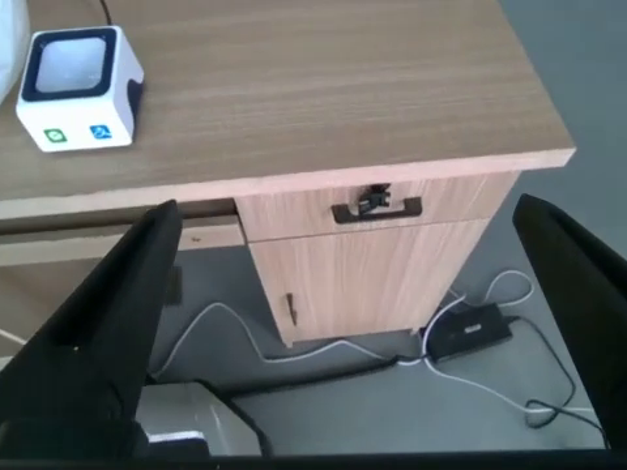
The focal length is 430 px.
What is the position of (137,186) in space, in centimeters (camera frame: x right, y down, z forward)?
(-16.4, -4.6, 39.7)

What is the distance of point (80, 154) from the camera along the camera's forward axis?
1.360 feet

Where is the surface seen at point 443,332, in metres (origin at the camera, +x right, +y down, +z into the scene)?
(0.347, 0.260, 1.139)

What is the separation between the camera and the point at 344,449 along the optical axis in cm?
102.2

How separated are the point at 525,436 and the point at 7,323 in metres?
1.178

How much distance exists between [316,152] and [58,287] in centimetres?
84.8

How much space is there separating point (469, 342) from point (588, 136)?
84.5cm

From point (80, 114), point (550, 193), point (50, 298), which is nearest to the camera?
point (80, 114)

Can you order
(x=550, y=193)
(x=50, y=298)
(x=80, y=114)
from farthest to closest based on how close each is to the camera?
(x=550, y=193)
(x=50, y=298)
(x=80, y=114)

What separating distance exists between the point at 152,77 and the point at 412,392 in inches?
36.54

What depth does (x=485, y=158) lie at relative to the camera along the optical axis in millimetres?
445

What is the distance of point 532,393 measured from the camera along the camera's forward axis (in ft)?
3.542

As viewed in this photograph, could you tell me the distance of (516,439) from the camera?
3.346 ft

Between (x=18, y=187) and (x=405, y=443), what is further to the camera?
(x=405, y=443)

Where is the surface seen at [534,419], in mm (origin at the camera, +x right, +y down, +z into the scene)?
(543, 454, 1042)

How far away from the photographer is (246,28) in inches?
19.89

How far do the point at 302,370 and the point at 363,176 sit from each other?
0.771 meters

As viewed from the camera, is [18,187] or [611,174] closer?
[18,187]

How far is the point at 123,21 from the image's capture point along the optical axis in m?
0.505

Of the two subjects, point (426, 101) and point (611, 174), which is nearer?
point (426, 101)

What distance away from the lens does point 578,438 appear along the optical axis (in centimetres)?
102.0

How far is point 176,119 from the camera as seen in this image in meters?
0.438

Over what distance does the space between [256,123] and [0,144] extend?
0.255 m
